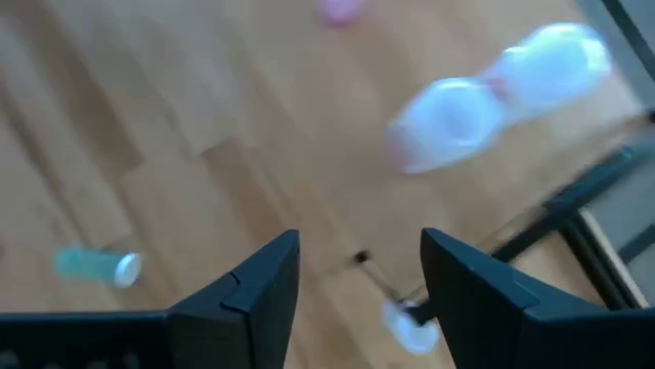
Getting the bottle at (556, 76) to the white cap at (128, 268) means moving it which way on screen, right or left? left
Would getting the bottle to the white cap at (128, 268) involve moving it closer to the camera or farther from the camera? farther
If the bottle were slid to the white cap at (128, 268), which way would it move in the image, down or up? down
